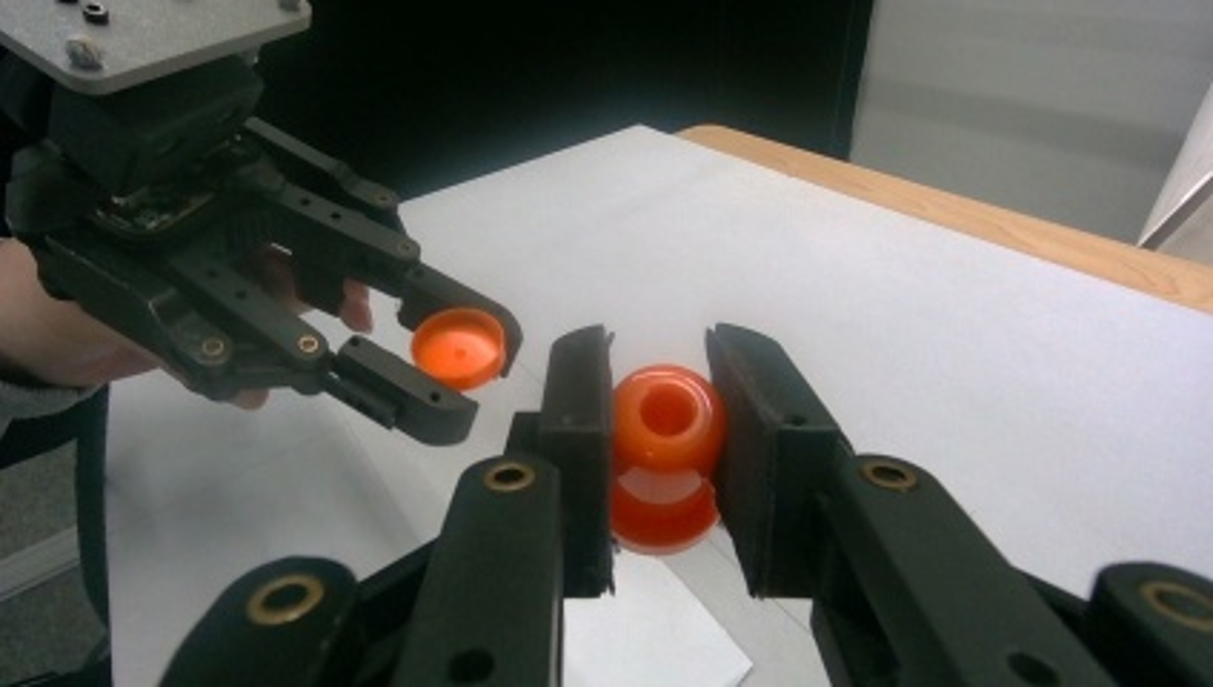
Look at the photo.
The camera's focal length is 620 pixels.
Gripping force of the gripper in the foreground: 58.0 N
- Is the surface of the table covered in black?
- No, it's white.
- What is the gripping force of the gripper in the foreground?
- 58.0 N
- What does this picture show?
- Two dark robotic grippers over a white-covered table, one holding a shiny orange bottle-like object and the other holding a round orange cap, with a person's hand behind the gripper on the left.
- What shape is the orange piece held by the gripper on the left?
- Round, like a shallow disc
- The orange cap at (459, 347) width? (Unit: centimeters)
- 2.7 cm
